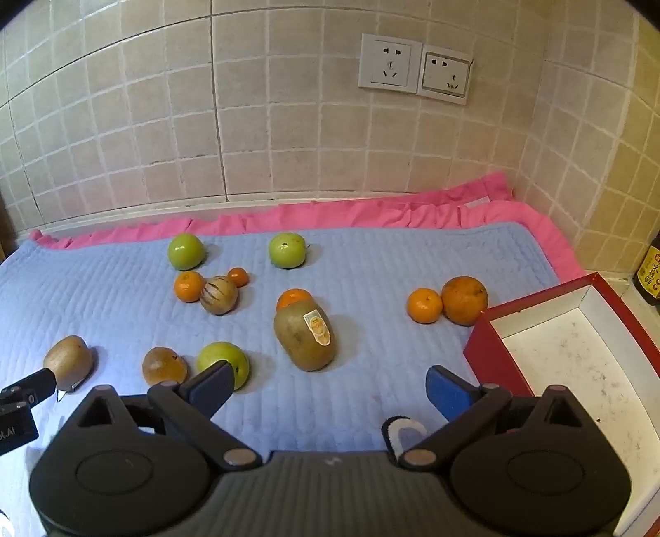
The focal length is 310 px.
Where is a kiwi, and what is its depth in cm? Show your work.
Position in the image: (310, 349)
Edge pixels: (291, 304), (320, 368)
Apparent size = √((320 − 291)² + (368 − 304)²) = 70 px
True size ≈ 6.6 cm
Distance = focal length × true size / apparent size = 310 × 6.6 / 70 = 29.2 cm
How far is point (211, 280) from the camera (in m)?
0.331
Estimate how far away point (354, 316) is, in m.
0.348
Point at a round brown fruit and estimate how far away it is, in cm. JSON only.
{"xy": [464, 293], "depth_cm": 32.5}
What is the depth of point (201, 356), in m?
0.263
